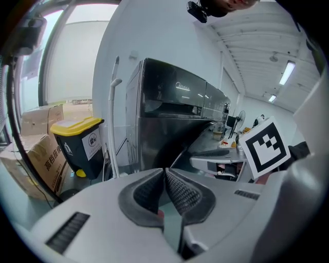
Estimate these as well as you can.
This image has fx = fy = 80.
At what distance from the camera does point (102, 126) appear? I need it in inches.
27.6
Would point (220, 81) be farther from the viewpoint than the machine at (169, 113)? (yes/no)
yes
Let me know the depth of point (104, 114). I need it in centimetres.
69.0
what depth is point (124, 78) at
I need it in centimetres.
69.1
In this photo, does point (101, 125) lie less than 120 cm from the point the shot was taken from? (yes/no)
yes
